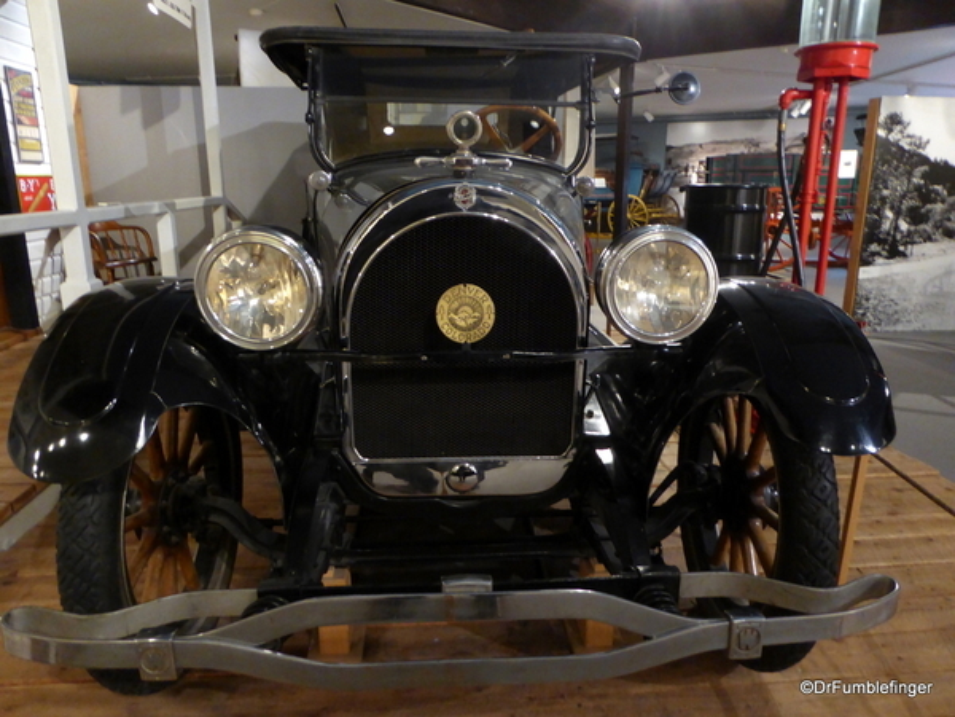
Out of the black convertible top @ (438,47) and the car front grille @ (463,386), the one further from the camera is the black convertible top.
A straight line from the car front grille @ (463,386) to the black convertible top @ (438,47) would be 1.31 m long.
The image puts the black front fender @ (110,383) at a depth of 2.34 m.
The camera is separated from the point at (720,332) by 2.64 m.
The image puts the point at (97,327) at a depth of 2.50 m.
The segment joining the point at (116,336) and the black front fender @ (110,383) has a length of 0.17 m.
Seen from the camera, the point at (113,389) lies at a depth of 2.34 m.
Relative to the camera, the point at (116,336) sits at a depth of 2.46 m.
